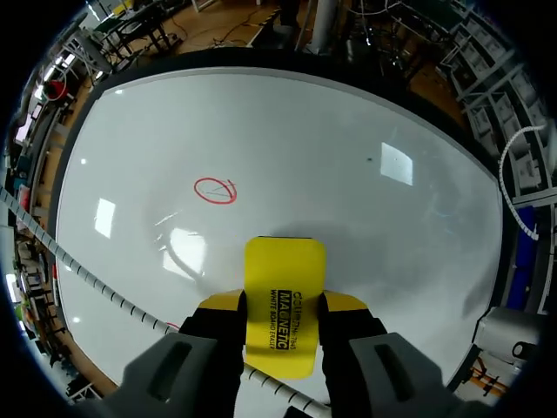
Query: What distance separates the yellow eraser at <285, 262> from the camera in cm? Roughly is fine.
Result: 10
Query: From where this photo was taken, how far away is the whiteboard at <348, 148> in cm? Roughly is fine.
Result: 16
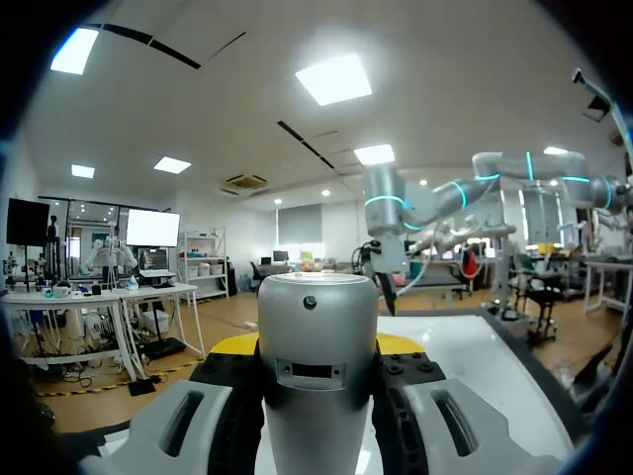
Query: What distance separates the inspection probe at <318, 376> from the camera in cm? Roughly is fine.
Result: 7
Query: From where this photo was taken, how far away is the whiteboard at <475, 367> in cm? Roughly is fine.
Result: 30
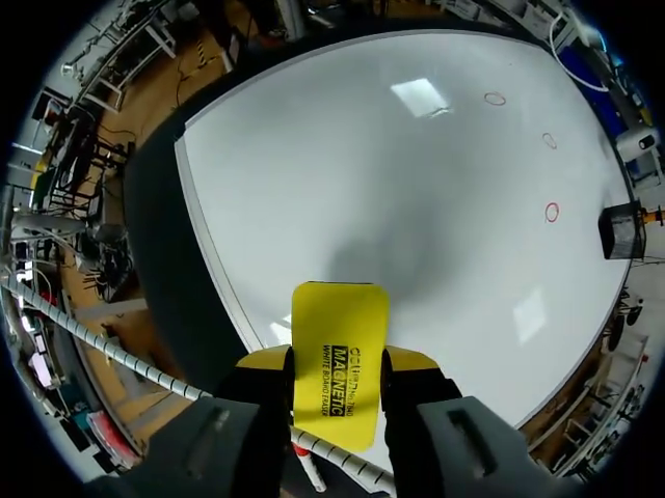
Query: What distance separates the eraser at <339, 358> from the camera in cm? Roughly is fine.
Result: 9
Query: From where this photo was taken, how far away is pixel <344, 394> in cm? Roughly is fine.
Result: 9
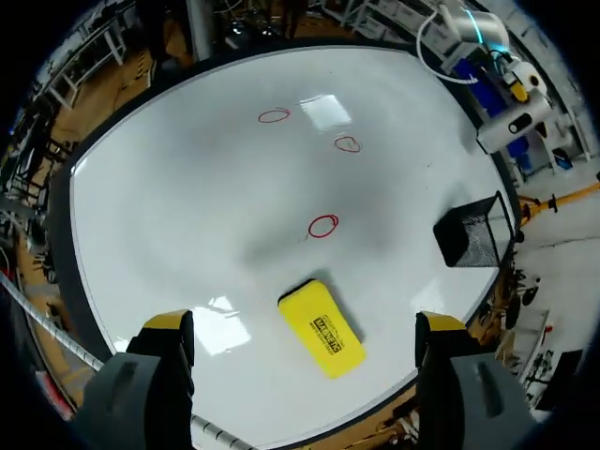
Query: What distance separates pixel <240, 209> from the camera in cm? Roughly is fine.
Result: 20
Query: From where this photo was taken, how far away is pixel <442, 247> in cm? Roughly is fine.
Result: 23
